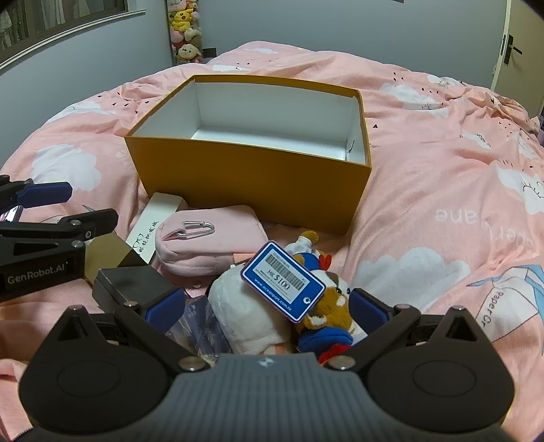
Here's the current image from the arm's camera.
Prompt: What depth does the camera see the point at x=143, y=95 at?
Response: I'd estimate 57.5 cm.

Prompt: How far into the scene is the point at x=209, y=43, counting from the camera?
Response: It's 174.4 cm away.

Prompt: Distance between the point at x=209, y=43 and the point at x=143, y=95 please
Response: Roughly 172.2 cm.

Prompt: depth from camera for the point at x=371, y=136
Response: The point at x=371, y=136 sits about 45.1 cm away.

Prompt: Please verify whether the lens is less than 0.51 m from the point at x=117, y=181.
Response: yes

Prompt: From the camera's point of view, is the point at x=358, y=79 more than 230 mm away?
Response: yes

